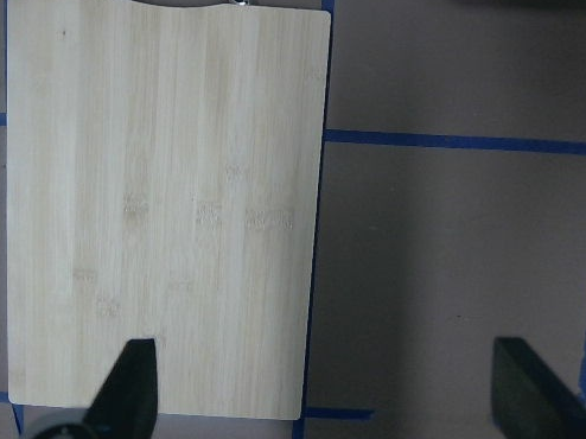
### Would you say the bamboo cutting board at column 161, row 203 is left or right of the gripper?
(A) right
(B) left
B

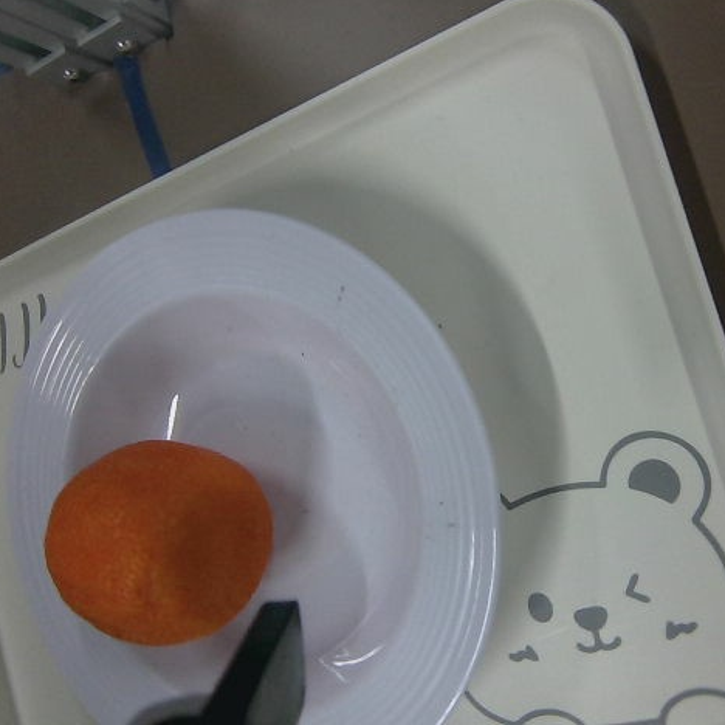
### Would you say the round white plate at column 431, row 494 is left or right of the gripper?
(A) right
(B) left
B

